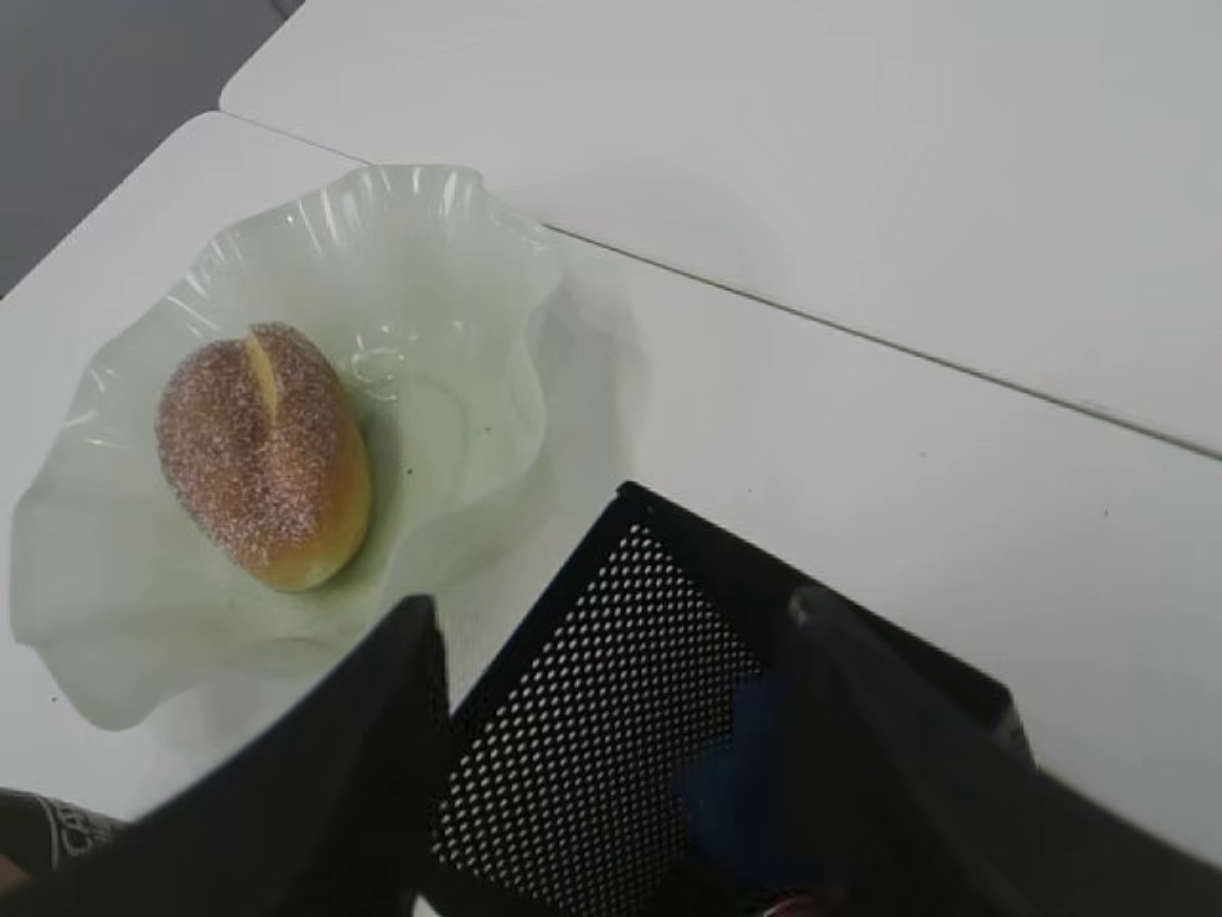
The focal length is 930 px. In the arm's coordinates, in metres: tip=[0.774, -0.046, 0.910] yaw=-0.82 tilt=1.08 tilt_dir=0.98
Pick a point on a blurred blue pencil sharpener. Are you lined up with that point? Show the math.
Blurred blue pencil sharpener: at (755, 767)
Spot straight below the gripper: (822, 822)
Offset right in the picture ≈ -0.007 m
Offset up in the picture ≈ 0.007 m
Picture right, in the arm's axes = (cos(yaw), sin(yaw)) = (cos(-0.82), sin(-0.82)) = (0.682, -0.731)
Picture up, in the arm's axes = (-sin(yaw), cos(yaw)) = (0.731, 0.682)
Move = offset right · picture right + offset up · picture up = -0.007 · (0.682, -0.731) + 0.007 · (0.731, 0.682) = (0.000, 0.010) m
Target = tip + move = (0.774, -0.046) + (0.000, 0.010) = (0.774, -0.036) m
Length of the move = √(0.000² + 0.010²) = 0.010 m
Lined up (within 0.02 m)? 0.010 < 0.02, so yes
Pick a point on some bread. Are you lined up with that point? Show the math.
Bread: at (264, 453)
Spot straight below the gripper: (822, 822)
Offset right in the picture ≈ -0.155 m
Offset up in the picture ≈ 0.120 m
Picture right, in the arm's axes = (cos(yaw), sin(yaw)) = (cos(-0.82), sin(-0.82)) = (0.682, -0.731)
Picture up, in the arm's axes = (-sin(yaw), cos(yaw)) = (0.731, 0.682)
Move = offset right · picture right + offset up · picture up = -0.155 · (0.682, -0.731) + 0.120 · (0.731, 0.682) = (-0.018, 0.195) m
Target = tip + move = (0.774, -0.046) + (-0.018, 0.195) = (0.756, 0.149) m
Length of the move = √((-0.018)² + 0.195²) = 0.196 m
Lined up (within 0.02 m)? 0.196 ≥ 0.02, so no
